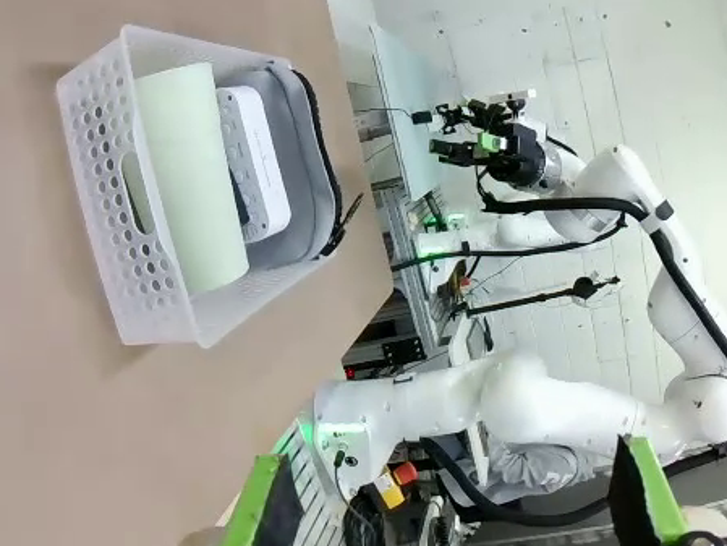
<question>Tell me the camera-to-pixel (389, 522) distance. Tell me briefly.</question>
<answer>The distance from the camera to pixel (389, 522) is 119.5 centimetres.</answer>
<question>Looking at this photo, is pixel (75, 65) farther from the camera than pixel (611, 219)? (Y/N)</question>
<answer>N</answer>
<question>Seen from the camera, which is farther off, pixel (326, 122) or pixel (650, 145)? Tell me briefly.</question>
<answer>Of pixel (326, 122) and pixel (650, 145), the camera is farther from pixel (650, 145).</answer>
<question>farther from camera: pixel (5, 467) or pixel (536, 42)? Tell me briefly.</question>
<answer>Between pixel (536, 42) and pixel (5, 467), the one that lies farther from the camera is pixel (536, 42).</answer>
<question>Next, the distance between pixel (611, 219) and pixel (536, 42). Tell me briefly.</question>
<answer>Pixel (611, 219) and pixel (536, 42) are 273.6 centimetres apart.</answer>
